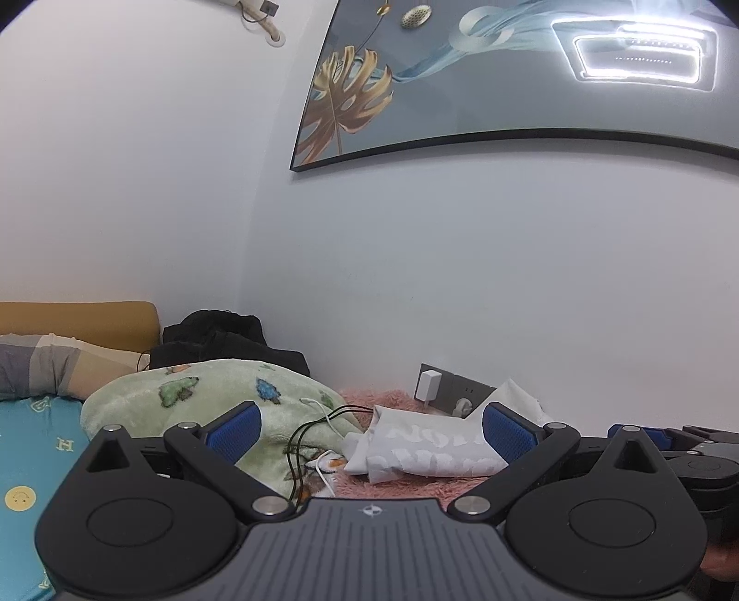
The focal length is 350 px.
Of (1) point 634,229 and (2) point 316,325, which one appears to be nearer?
(1) point 634,229

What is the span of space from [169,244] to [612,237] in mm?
1414

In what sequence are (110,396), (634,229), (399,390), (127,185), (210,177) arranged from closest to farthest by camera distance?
(634,229)
(110,396)
(399,390)
(127,185)
(210,177)

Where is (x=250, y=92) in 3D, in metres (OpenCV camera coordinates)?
(-0.546, -1.030, 1.231)

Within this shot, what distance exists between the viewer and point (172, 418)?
1.647 feet

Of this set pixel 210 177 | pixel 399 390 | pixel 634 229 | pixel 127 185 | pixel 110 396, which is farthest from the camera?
pixel 210 177

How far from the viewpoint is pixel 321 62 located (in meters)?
1.048

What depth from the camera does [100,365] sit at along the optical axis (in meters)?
0.745

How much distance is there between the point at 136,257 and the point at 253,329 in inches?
22.17

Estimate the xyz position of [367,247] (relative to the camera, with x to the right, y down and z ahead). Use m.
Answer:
(-0.010, -0.191, 0.876)

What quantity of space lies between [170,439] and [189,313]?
1401 millimetres

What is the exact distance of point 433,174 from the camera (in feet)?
2.434

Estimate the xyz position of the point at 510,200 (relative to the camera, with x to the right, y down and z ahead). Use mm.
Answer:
(276, -240, 618)

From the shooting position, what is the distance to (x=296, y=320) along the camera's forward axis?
1078 mm

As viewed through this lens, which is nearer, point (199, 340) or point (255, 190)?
point (199, 340)

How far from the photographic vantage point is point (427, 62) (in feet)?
2.317

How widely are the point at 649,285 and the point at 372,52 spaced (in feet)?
3.306

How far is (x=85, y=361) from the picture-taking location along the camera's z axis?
0.709 m

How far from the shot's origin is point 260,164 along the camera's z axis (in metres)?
1.355

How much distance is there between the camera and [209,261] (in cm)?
131.6

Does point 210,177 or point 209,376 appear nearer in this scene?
point 209,376

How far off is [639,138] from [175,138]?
4.864ft

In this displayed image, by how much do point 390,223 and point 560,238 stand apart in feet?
1.359
